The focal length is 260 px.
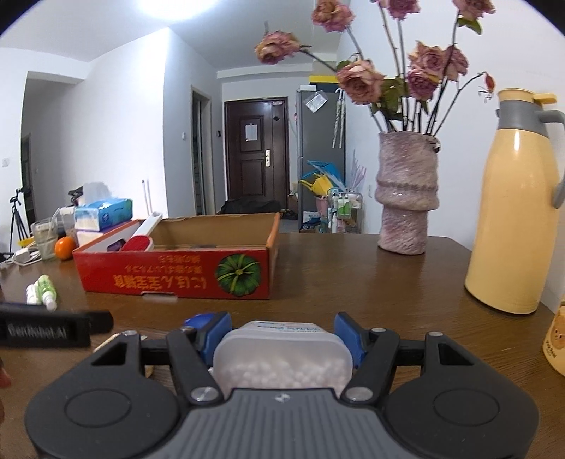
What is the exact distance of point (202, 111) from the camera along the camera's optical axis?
3.67 metres

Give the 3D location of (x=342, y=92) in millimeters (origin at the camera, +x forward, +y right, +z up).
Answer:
(2571, 681, 1878)

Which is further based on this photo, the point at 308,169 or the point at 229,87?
the point at 229,87

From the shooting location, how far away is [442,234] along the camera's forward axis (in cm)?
77.5

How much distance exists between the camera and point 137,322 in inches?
11.27

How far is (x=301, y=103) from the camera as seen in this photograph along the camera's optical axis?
8.824 feet

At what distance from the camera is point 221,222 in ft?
1.76

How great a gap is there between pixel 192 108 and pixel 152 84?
0.97m

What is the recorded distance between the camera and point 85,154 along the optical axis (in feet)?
8.30

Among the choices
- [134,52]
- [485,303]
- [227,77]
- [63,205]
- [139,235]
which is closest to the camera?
[485,303]

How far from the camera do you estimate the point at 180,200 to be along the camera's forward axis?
3.09m

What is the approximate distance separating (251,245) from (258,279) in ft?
0.75

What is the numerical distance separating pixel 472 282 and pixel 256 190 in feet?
15.52

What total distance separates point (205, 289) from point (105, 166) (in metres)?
3.28

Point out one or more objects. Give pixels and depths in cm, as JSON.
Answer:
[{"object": "cotton-swab box", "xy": [282, 357], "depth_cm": 9.5}]

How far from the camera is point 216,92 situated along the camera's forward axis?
3946 mm

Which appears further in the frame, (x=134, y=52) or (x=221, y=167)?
(x=221, y=167)

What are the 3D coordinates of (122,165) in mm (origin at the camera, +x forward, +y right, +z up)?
(2568, -1924, 1071)
